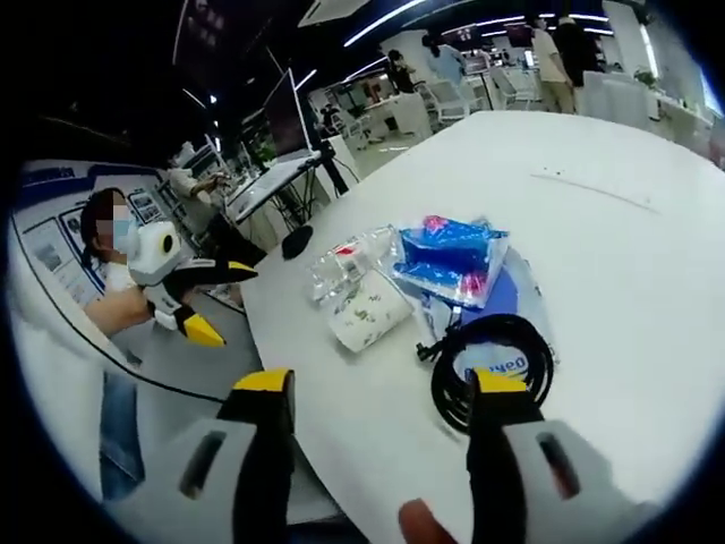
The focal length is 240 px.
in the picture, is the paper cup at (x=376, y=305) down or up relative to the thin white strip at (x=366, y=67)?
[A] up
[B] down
[B] down
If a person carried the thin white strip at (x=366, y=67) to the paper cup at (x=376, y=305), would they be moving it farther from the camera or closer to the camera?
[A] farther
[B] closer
[B] closer
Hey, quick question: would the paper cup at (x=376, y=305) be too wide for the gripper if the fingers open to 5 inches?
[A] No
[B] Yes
[A] No
